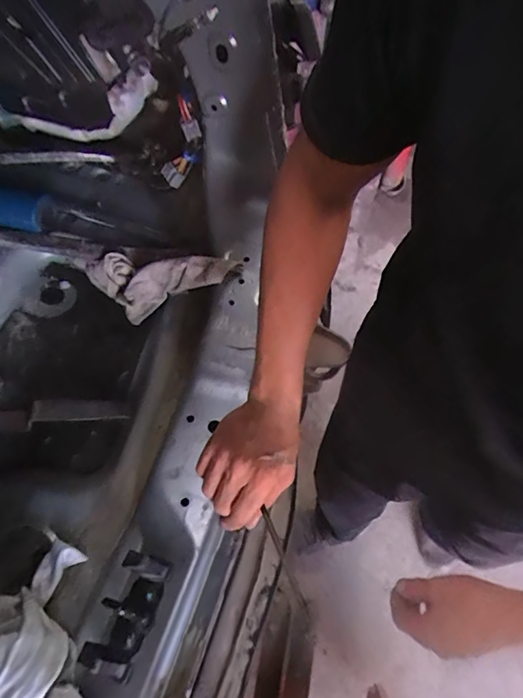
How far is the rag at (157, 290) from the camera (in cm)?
64.5
